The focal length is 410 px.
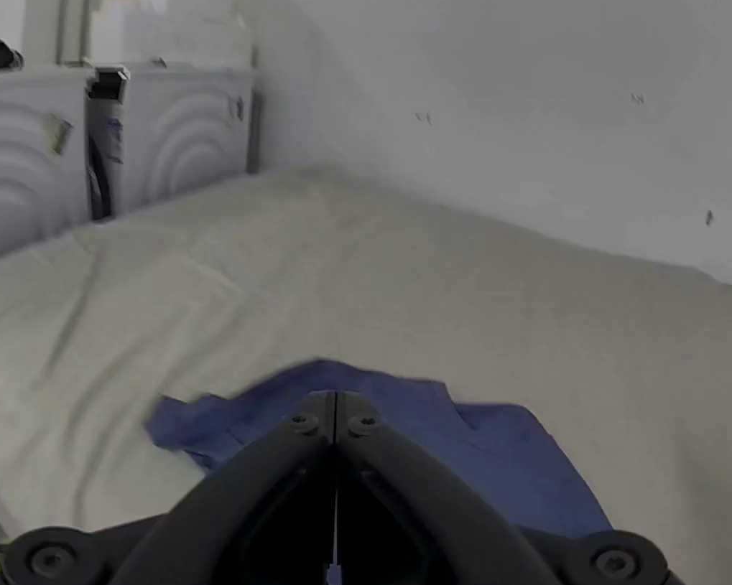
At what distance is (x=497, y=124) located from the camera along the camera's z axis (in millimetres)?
1117

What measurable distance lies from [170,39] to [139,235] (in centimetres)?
60.9

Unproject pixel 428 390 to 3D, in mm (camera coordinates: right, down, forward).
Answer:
(75, 119, 483)

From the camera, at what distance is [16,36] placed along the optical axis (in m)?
0.948

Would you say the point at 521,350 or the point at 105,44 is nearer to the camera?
the point at 521,350

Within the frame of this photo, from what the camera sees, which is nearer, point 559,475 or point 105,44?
point 559,475

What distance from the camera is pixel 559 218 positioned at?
3.793ft

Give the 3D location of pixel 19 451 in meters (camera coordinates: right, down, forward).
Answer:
(-0.332, 0.178, 0.289)

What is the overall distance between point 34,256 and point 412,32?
3.911ft

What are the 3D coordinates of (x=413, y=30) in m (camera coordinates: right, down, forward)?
(0.163, -0.808, 1.084)

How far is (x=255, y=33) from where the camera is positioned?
4.198 feet

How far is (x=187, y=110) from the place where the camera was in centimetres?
100.3

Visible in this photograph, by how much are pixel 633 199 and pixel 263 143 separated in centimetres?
131.5

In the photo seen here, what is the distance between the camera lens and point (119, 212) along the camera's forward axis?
932 millimetres

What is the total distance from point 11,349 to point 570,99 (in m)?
1.375

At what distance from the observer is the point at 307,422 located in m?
0.097

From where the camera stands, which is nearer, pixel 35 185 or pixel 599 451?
pixel 599 451

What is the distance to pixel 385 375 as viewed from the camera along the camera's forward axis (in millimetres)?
498

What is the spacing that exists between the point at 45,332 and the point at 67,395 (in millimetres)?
134

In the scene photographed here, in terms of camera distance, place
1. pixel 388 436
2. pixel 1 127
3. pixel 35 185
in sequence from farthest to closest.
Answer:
pixel 35 185 → pixel 1 127 → pixel 388 436

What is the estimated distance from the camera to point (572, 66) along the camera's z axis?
37.66 inches

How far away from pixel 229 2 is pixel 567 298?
1.303 metres

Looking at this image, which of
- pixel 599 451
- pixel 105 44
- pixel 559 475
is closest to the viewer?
pixel 559 475
